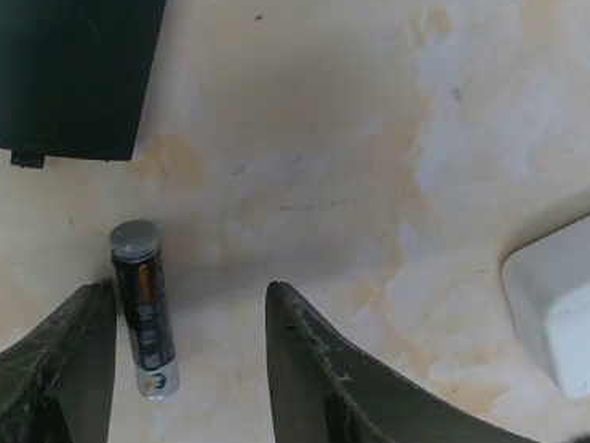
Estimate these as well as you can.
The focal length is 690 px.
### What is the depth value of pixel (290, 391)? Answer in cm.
~11 cm.

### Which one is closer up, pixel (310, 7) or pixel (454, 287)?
Pixel (310, 7).

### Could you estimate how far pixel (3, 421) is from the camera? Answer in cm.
~7 cm.

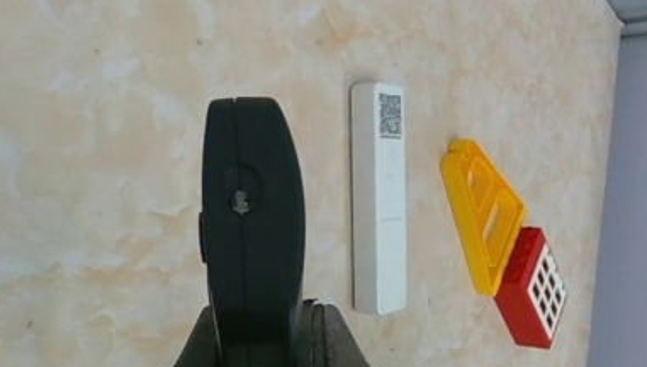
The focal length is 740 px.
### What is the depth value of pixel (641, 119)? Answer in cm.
~95 cm.

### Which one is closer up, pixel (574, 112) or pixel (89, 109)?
Pixel (89, 109).

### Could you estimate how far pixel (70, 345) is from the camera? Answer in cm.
~32 cm.

